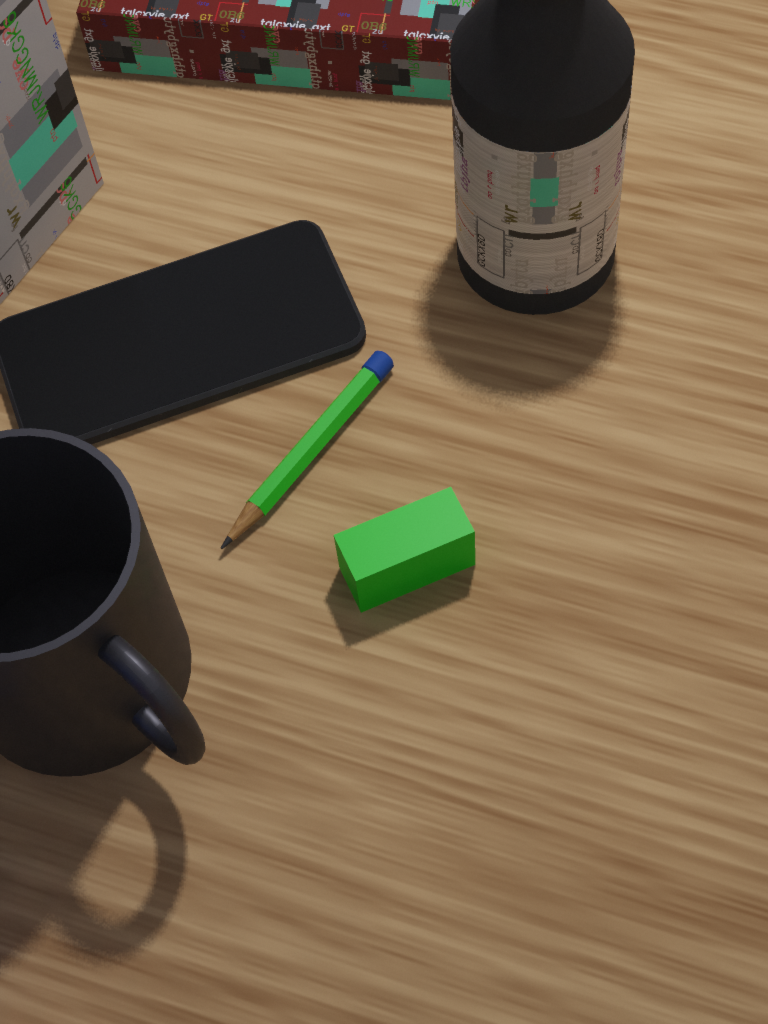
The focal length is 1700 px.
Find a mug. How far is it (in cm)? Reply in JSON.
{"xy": [60, 587], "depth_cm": 67.1}
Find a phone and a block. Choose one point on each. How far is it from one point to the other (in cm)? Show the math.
Phone: at (180, 335), depth ≈ 72.0 cm
Block: at (406, 549), depth ≈ 64.3 cm
Gap in the image plane ≈ 13.0 cm
Depth gap = 72.0 − 64.3 = 7.7 cm
Straight-line distance = √(gap in the image plane² + depth gap²) = √(13.0² + 7.7²) = 15.1 cm
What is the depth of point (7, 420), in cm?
71.5
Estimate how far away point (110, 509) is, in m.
0.615
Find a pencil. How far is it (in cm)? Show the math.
Location: (311, 443)
Edges: (221, 548), (387, 355)
Apparent size = √((387 − 221)² + (548 − 355)²) = 255 px
True size ≈ 10.9 cm
Distance from the camera = focal length × true size / apparent size = 1700 × 10.9 / 255 = 72.7 cm
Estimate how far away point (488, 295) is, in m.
0.725
